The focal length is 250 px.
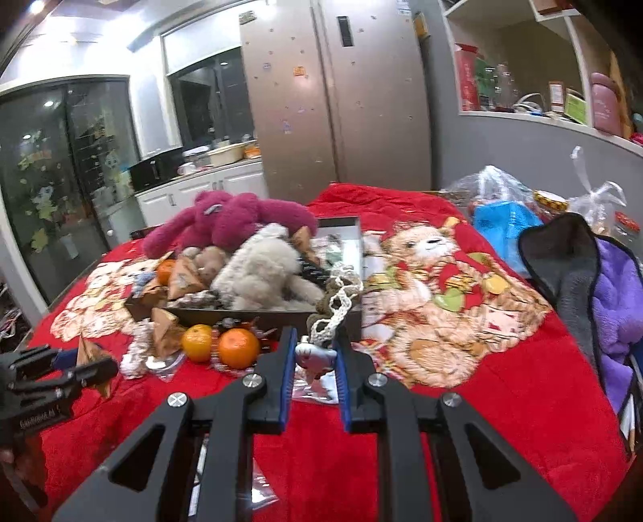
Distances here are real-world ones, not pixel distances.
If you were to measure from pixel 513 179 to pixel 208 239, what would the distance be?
585mm

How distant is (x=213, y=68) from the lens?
5.014 ft

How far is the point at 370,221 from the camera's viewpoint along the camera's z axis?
0.431 meters

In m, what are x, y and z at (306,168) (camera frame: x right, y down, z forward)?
(-0.040, -0.523, 1.209)

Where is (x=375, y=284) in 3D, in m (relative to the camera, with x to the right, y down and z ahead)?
(0.071, 0.019, 0.285)

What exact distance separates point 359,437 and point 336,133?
1243mm

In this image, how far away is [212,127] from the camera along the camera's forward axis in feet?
6.111

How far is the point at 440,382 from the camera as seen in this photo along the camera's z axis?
0.168 metres

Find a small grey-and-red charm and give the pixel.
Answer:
[314, 355]

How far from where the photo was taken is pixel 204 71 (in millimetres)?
1548

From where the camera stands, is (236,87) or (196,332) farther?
(236,87)

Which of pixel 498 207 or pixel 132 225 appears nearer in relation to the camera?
pixel 498 207

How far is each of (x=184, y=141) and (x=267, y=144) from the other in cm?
140.9

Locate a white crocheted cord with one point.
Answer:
[336,309]

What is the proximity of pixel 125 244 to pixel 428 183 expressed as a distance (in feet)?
4.550

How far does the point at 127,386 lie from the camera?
0.191m

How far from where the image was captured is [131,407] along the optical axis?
0.169m

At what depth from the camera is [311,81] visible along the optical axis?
3.115ft

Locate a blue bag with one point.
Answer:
(504, 221)

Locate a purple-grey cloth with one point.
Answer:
[595, 281]

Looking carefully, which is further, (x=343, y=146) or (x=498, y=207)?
(x=343, y=146)
